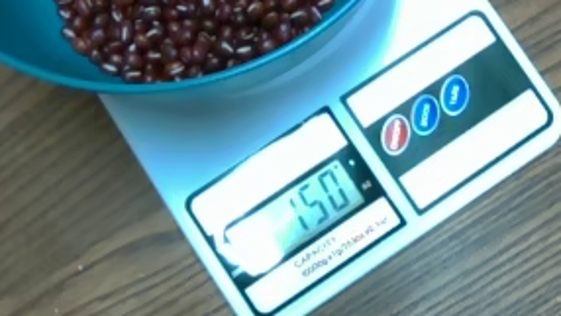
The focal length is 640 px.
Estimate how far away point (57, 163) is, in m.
0.274
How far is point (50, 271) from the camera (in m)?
0.265
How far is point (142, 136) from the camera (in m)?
0.252
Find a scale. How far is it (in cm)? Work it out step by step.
Pixel: (310, 169)
Opposite edges: (177, 223), (499, 16)
Size in the image = sqrt((499 - 177)^2 + (223 - 16)^2) = 383 px
Actual size: about 15.3 cm
Depth = focal length * actual size / size in the image = 640 * 15.3 / 383 = 25.6 cm
